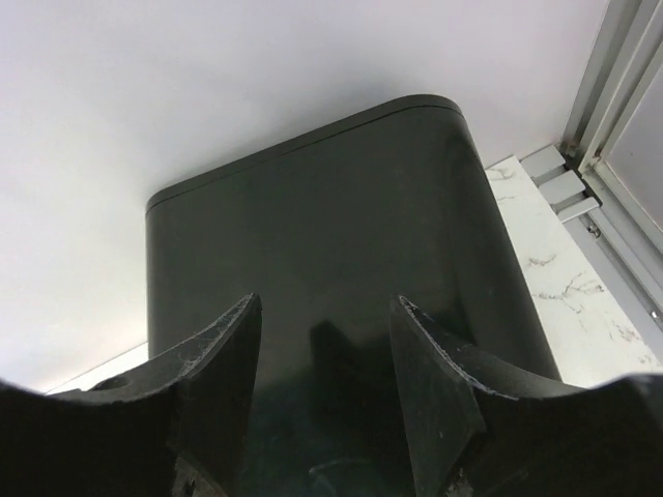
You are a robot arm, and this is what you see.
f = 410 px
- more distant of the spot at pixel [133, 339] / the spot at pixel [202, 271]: The spot at pixel [133, 339].
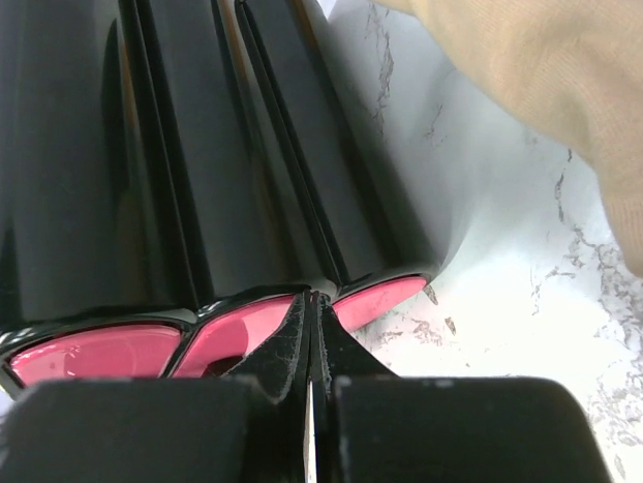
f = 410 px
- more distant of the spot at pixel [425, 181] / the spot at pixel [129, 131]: The spot at pixel [425, 181].
